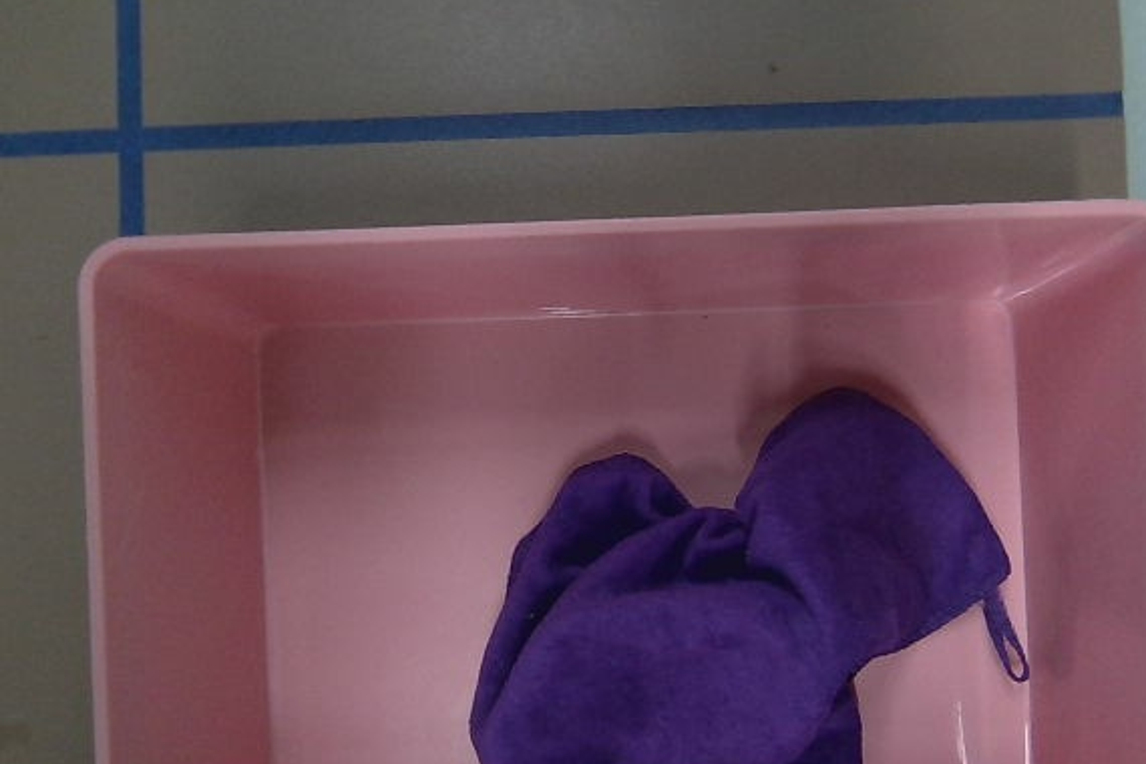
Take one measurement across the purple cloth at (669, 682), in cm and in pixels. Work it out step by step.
Physical size: about 20.7 cm
Edge pixels: (476, 741), (999, 584)
Size in pixels = sqrt((999 - 476)^2 + (741 - 584)^2) = 546 px
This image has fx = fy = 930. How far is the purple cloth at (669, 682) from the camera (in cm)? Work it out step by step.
Distance = focal length * physical size / size in pixels = 930 * 20.7 / 546 = 35.3 cm
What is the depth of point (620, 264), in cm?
30.6
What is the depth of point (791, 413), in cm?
36.9
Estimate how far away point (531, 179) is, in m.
0.37
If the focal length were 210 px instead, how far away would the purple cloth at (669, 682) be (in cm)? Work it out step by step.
Distance = focal length * physical size / size in pixels = 210 * 20.7 / 546 = 8.0 cm
